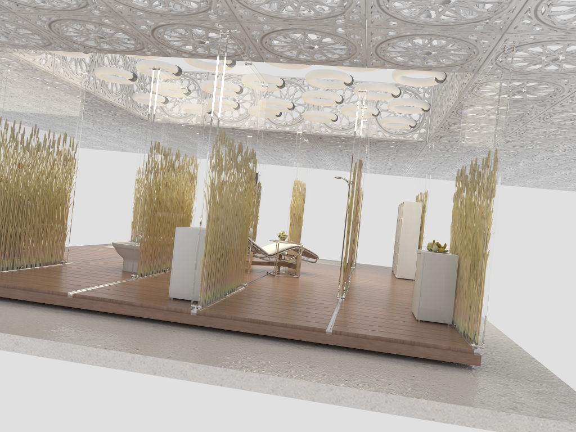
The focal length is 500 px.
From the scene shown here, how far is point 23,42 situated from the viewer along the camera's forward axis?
551 centimetres

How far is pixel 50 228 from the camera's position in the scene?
6.31m

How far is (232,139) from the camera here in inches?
200

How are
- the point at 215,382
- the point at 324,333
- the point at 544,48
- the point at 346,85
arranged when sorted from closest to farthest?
the point at 215,382 < the point at 324,333 < the point at 544,48 < the point at 346,85

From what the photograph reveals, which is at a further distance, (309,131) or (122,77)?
(309,131)

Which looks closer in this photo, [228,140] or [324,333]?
[324,333]

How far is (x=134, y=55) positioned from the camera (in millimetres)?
7144

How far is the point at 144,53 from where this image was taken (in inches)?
246

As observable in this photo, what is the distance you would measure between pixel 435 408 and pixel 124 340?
2397mm

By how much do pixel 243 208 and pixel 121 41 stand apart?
2447mm

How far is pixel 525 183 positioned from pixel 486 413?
1419 cm

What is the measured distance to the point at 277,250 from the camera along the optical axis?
25.4 ft

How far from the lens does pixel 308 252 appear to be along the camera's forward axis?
27.6ft

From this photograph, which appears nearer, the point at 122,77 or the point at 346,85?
the point at 346,85

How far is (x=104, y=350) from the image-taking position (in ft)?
12.1

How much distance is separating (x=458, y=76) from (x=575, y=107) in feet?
5.10

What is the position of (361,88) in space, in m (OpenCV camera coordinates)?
(1.13, -1.96, 7.64)

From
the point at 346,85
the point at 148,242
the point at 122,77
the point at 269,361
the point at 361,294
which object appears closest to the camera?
the point at 269,361

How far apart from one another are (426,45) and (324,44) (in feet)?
3.44

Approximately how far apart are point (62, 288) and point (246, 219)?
2.13 metres

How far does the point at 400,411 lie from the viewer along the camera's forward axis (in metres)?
3.33

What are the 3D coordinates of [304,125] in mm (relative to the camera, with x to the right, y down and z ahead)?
(363, -1987, 10909)

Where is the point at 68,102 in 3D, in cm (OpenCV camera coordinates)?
(-282, -146, 641)
